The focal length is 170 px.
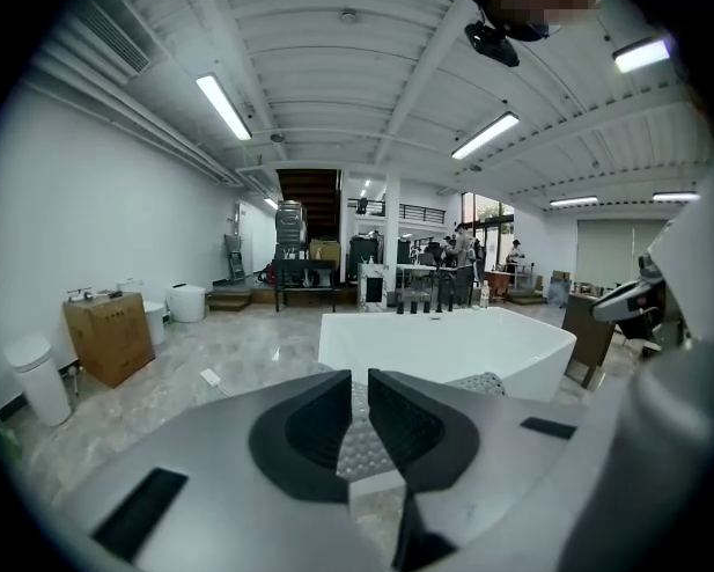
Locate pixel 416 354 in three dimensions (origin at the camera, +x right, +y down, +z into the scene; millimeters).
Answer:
(385, 453, 1068)

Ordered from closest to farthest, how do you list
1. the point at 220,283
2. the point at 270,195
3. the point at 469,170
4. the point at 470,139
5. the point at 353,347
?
the point at 353,347, the point at 470,139, the point at 469,170, the point at 220,283, the point at 270,195

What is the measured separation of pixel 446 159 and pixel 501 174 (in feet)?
4.44

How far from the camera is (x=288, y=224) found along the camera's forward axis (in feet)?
10.29

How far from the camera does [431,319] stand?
3.650 feet

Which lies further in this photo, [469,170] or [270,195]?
[270,195]

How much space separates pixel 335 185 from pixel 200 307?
3.51 meters

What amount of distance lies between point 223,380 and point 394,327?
134.4cm

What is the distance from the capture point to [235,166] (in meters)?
2.73

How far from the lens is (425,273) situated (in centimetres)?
327.0

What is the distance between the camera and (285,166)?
2781 millimetres

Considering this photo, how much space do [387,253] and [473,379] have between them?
2.90 m

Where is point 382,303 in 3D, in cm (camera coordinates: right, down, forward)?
(43.0, 30.4, 291.5)

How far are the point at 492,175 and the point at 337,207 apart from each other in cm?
360.6

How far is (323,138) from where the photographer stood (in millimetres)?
2319

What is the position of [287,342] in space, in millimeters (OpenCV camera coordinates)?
(-751, 608, 1774)

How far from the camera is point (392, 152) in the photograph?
267.8 centimetres

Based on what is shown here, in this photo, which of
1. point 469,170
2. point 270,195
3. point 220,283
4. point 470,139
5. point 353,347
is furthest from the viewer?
point 270,195

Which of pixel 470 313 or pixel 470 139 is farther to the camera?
pixel 470 139

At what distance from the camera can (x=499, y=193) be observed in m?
3.39

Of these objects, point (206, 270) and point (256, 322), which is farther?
point (206, 270)

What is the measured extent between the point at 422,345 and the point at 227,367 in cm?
158.2

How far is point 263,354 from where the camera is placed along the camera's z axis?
1.49 meters
